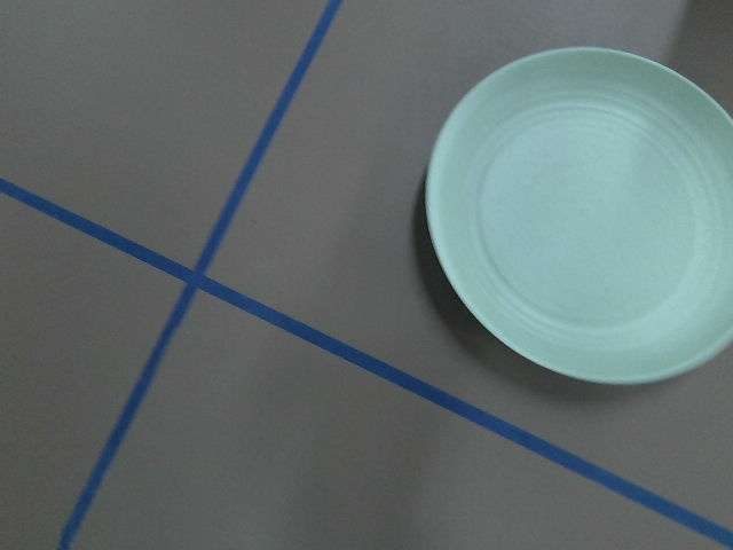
> Report the depth value at the surface at (x=470, y=305).
Roughly 34.7 centimeters.
> Let me check the distance from the surface at (x=431, y=529) to the surface at (x=580, y=383).
Just about 14.2 centimeters.
> Distance of the surface at (x=551, y=30) from the lens?
I'd estimate 40.6 centimeters.
> Camera-to-surface at (x=431, y=529) range?
Its depth is about 35.6 centimeters.
